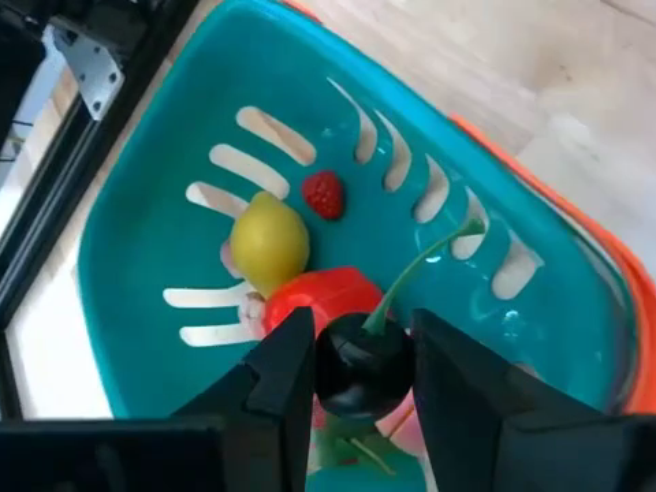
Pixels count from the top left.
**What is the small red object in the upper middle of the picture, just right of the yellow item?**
A toy raspberry

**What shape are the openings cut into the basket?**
Elongated, rounded slots

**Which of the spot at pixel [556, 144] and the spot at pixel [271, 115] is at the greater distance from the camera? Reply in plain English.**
The more distant is the spot at pixel [271, 115].

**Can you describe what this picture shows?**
A black gripper holds a dark, round toy cherry with a green stem above a teal plastic basket containing toy fruit.

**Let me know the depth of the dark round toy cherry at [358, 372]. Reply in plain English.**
Maybe 9.5cm.

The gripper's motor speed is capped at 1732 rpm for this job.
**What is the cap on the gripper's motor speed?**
The motor speed is capped at 1732 rpm.

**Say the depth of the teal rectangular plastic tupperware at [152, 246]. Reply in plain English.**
Looks like 24.0cm.

